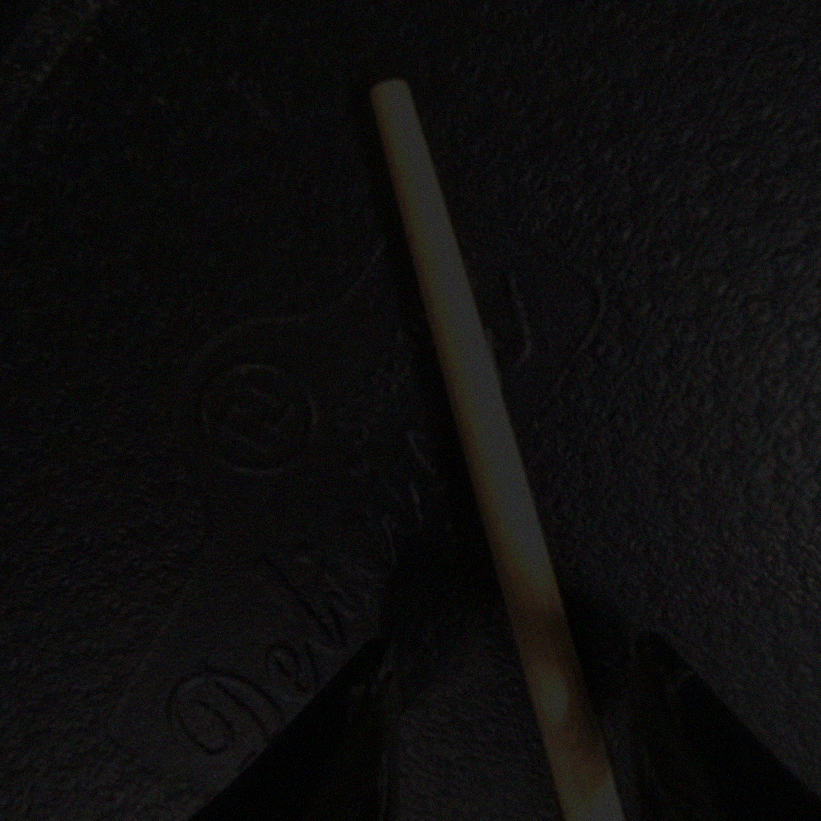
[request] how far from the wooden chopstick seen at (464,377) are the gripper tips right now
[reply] Something like 3.9 centimetres.
